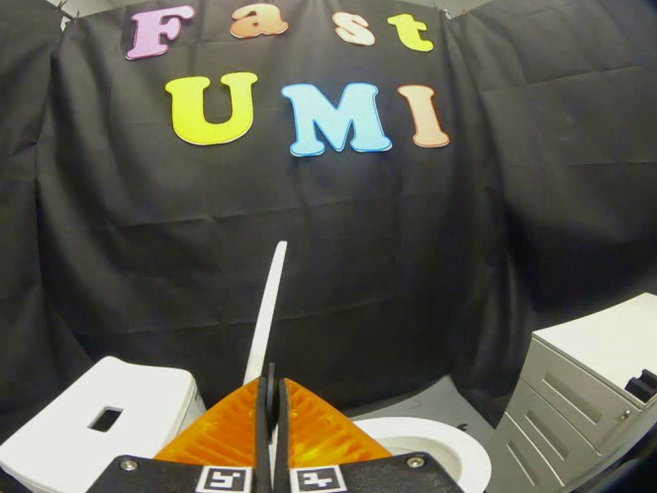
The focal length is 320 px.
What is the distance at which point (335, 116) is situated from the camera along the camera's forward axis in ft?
3.569

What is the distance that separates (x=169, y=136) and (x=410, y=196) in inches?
35.00

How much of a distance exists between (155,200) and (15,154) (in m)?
0.545

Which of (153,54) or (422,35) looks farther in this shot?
(422,35)

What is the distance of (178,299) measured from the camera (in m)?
0.975

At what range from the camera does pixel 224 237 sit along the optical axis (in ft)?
3.303

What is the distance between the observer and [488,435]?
0.934m

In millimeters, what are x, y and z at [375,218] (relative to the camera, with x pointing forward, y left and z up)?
(1128, -167, 112)

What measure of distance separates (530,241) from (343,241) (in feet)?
2.356

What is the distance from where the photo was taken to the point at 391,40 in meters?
1.151

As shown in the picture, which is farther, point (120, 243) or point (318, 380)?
point (318, 380)

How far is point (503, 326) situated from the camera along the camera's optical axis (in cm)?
117.8

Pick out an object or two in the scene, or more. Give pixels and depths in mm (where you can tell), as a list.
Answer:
- white tank [101, 440]: 246 mm
- open seat [442, 449]: 444 mm
- grey cabinet [595, 390]
- toilet lid [268, 312]

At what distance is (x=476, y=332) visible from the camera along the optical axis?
1.283m

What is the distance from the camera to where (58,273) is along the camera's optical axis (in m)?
0.780

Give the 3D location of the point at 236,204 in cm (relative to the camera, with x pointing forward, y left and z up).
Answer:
(101.5, 29.4, 15.8)

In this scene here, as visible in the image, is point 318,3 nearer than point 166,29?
No

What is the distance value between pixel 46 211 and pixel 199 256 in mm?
566
